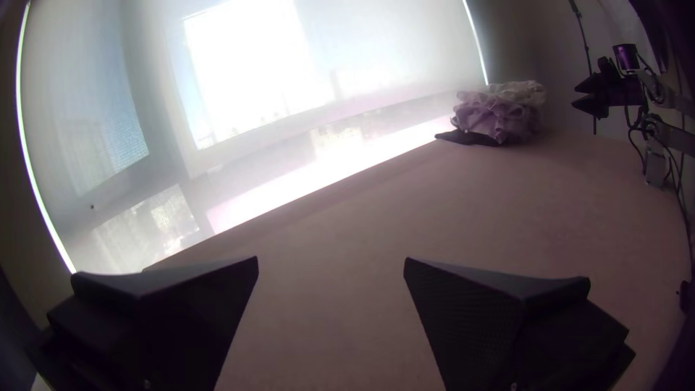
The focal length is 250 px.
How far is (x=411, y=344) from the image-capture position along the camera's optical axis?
17.6 centimetres

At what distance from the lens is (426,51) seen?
786 millimetres

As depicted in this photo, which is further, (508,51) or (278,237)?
(508,51)

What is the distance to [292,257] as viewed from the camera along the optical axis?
34.1 cm

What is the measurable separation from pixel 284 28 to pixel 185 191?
1.726ft

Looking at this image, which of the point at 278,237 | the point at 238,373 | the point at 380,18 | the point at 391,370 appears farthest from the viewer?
the point at 380,18

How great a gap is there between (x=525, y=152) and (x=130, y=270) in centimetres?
110.2

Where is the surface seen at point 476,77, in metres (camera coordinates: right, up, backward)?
(0.695, 0.583, -0.937)

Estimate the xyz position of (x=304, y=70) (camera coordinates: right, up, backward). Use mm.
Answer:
(-72, 366, -637)

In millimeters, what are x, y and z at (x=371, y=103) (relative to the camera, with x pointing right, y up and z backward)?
(133, 307, -748)

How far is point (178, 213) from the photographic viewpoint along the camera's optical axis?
23.09 inches

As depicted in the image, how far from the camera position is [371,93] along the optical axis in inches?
29.13

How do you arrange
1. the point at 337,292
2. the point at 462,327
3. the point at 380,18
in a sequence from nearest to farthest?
the point at 462,327 < the point at 337,292 < the point at 380,18

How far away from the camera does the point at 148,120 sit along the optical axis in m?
0.494

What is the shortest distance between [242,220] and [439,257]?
1.795ft

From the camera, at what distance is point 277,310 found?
0.832 feet

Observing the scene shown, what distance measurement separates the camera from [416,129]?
84.6cm

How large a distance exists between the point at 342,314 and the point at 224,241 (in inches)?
11.91

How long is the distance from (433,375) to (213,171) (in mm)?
637

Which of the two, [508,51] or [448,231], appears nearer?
[448,231]

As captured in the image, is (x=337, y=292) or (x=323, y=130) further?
(x=323, y=130)

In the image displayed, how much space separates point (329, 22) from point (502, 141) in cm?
59.9

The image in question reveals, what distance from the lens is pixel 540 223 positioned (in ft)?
0.794
